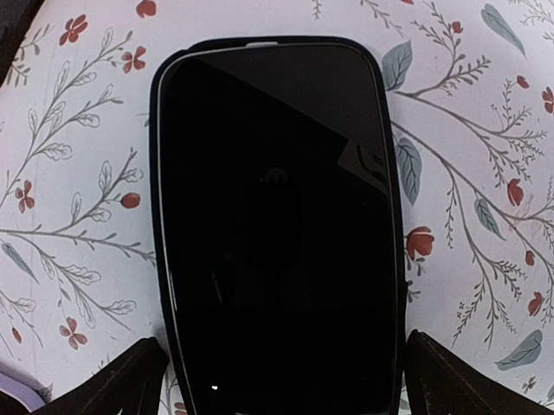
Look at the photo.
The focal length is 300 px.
Input: Depth reading at point column 332, row 113 in m? Return JSON.
Output: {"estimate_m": 0.089}
Input: Depth reading at point column 112, row 243 in m? Return JSON.
Output: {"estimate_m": 0.096}
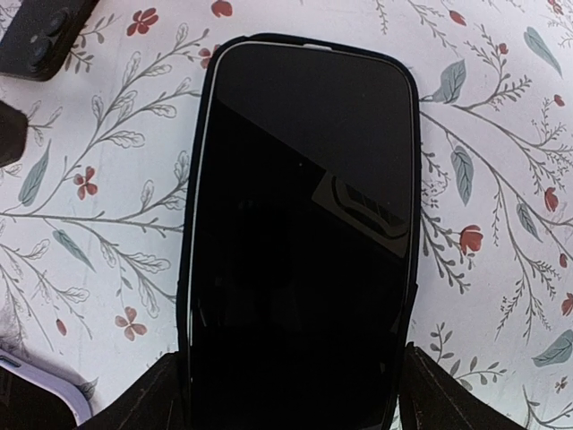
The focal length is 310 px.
Input: Depth reading at point column 122, row 315 in m? Return JSON.
Output: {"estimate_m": 0.109}
Input: Depth reading at point column 231, row 417 in m? Return JSON.
Output: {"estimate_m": 0.096}
